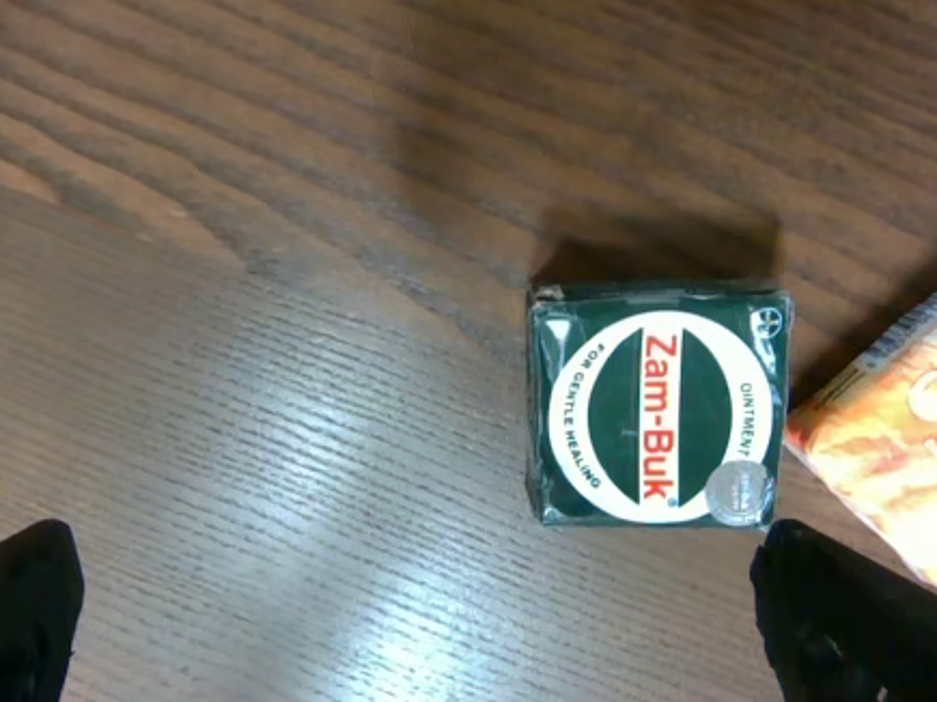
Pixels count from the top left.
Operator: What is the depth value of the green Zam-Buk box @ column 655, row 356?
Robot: The photo places the green Zam-Buk box @ column 655, row 356 at a depth of 172 mm.
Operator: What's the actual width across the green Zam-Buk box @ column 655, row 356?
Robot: For the green Zam-Buk box @ column 655, row 356, the width is 62 mm.
